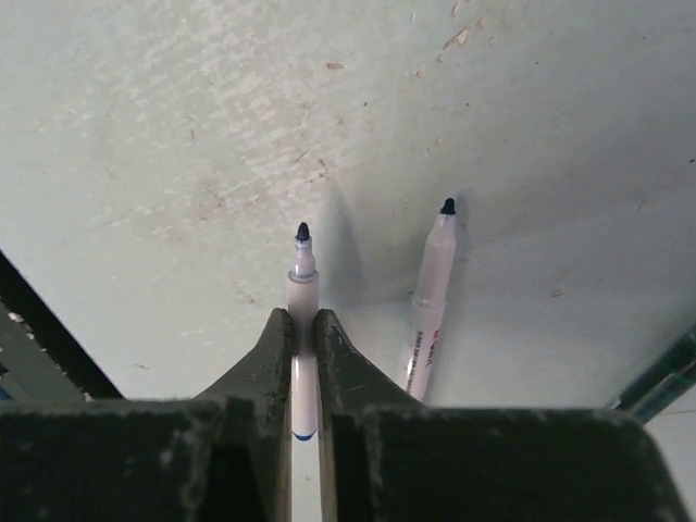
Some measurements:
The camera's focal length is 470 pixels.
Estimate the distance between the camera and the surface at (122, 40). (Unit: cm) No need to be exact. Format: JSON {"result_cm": 12}
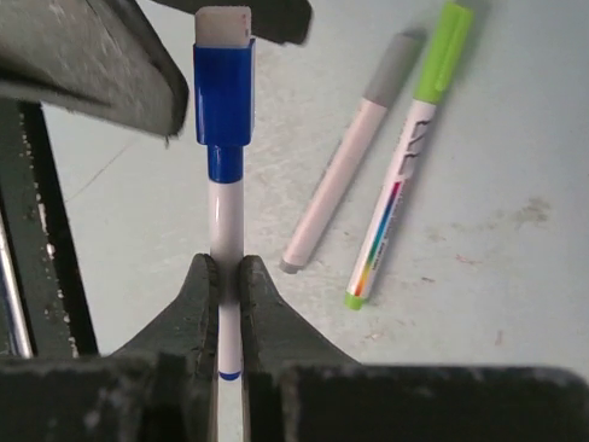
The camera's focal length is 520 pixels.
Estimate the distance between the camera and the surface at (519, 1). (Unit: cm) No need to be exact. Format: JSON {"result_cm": 21}
